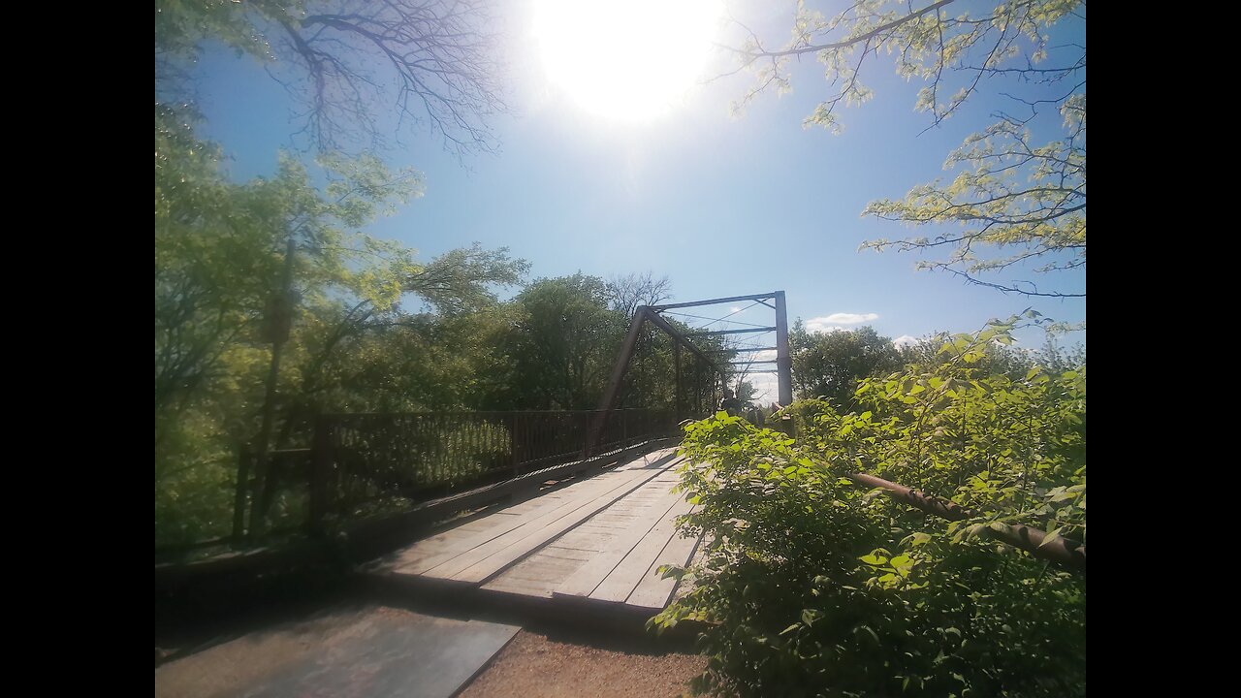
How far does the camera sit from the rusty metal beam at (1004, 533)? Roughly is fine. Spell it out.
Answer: four hundred thirty-nine centimetres
